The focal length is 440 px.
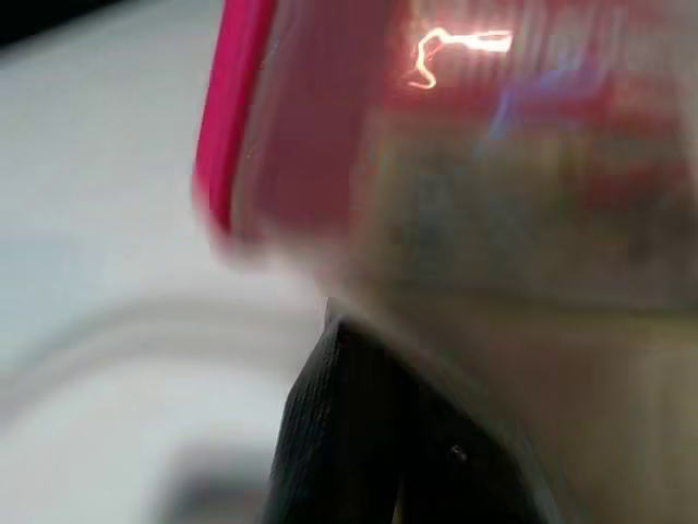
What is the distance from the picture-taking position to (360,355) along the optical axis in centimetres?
7.1

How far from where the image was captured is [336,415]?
62mm

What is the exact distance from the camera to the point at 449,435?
63mm

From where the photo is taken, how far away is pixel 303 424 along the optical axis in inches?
2.55

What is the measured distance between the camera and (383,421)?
65 millimetres

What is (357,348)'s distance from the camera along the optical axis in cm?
7.1

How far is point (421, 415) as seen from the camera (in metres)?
0.066

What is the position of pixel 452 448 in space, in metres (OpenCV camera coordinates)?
(0.015, 0.027, 0.062)

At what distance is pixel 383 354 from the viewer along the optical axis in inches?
2.90

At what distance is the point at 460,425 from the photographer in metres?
0.065
